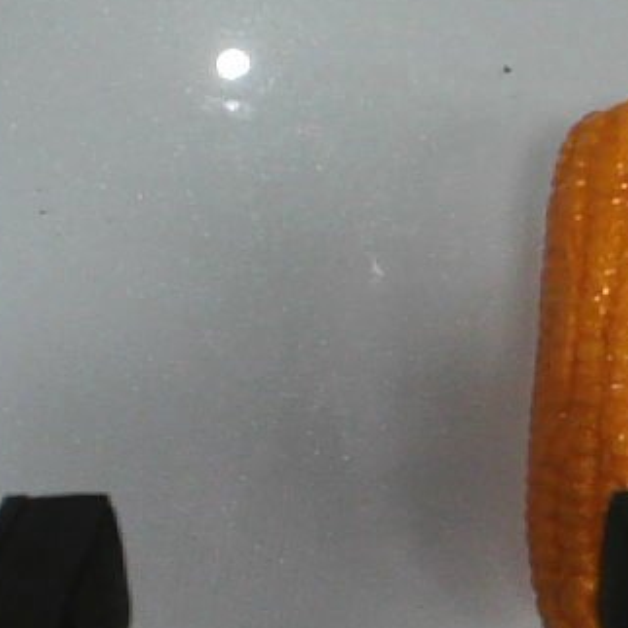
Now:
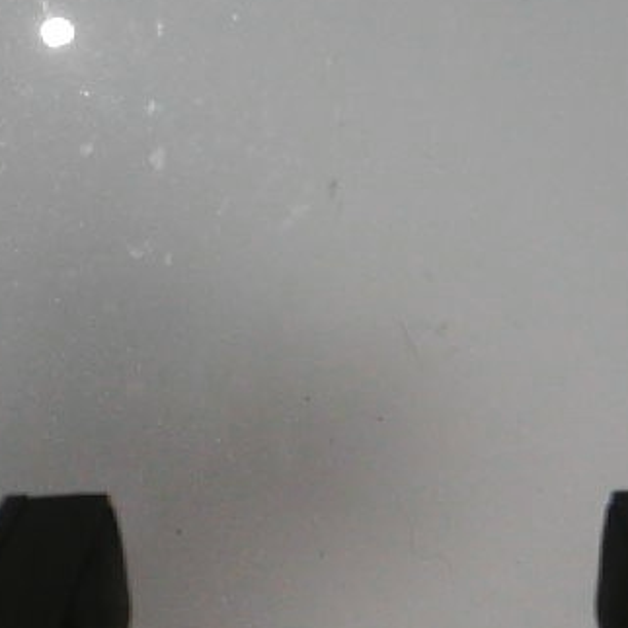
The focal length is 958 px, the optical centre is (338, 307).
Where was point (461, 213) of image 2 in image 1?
out of view
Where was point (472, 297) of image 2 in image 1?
out of view
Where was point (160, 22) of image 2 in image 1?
[401, 230]
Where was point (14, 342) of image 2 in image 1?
out of view
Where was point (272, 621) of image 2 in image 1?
out of view
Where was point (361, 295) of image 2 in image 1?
out of view
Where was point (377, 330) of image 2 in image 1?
out of view
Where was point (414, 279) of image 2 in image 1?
out of view
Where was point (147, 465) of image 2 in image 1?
out of view
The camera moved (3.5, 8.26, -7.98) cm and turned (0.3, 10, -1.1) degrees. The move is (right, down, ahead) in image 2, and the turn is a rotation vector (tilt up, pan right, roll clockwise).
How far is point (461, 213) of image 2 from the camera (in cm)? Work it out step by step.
Match in image 1: out of view, so can't triangulate
Depth ≈ 33.5 cm
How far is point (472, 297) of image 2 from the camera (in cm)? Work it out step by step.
Match in image 1: out of view, so can't triangulate
Depth ≈ 32.7 cm
